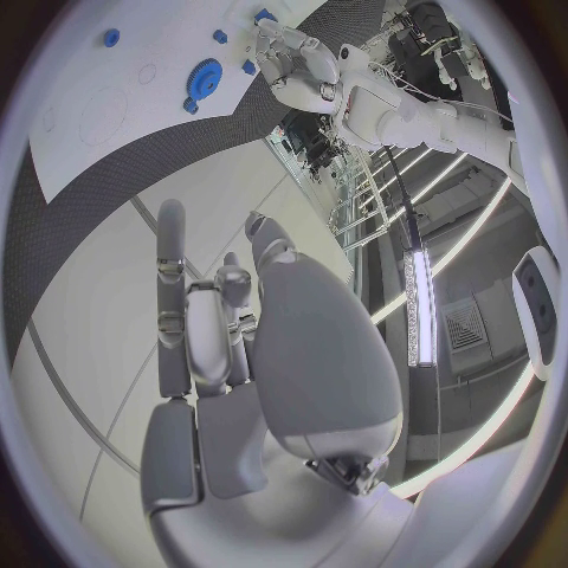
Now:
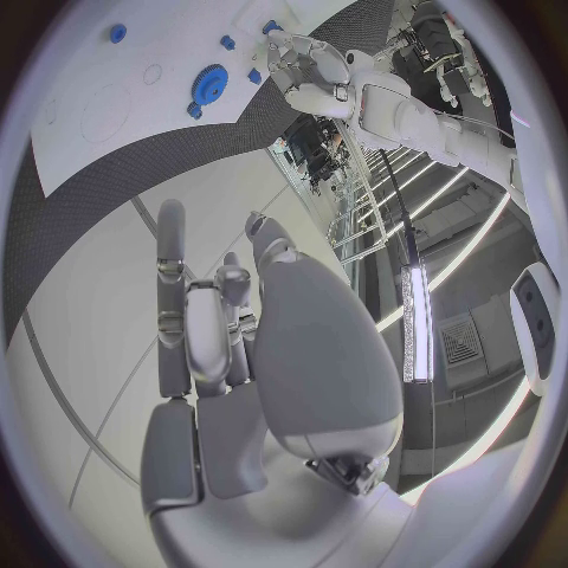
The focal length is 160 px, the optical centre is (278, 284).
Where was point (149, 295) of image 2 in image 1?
[153, 293]
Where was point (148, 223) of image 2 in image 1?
[148, 221]
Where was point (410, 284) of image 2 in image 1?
[412, 269]
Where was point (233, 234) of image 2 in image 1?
[234, 227]
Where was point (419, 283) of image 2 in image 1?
[422, 268]
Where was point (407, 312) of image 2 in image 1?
[410, 298]
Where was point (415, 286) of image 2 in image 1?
[418, 271]
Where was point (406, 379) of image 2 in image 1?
[411, 363]
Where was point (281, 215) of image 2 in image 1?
[280, 208]
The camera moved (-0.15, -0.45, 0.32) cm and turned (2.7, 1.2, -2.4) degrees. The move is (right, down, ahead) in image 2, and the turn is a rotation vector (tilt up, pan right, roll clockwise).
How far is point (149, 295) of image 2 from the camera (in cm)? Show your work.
Match in image 1: (153, 293)
Lens distortion: too large to triangulate
Depth ≈ 91.9 cm
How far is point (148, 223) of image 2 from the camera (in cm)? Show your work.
Match in image 1: (148, 221)
Lens distortion: too large to triangulate
Depth ≈ 93.2 cm
